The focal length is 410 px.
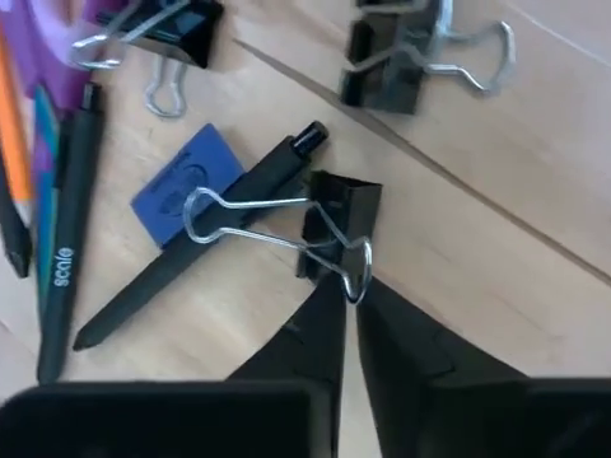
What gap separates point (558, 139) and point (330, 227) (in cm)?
6.3

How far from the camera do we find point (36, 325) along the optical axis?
0.645 ft

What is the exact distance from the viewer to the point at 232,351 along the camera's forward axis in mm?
152

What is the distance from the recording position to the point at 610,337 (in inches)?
4.01

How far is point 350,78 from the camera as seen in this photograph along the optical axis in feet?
0.354

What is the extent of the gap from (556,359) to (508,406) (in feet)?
0.276

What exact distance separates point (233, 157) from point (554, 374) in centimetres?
11.1

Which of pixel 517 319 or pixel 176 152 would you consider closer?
pixel 517 319

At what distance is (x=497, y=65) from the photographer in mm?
99

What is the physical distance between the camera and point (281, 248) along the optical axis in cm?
13.6

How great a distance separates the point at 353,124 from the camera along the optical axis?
0.117 meters

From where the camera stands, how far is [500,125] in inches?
4.01

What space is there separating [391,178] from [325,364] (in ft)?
0.219

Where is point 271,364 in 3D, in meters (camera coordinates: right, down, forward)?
(-0.005, 0.020, 0.063)

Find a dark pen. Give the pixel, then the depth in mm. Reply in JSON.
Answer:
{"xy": [161, 271], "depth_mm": 149}

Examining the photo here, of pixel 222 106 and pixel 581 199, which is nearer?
pixel 581 199

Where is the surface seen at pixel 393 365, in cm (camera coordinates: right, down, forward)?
(1.6, 2.5, 7.5)
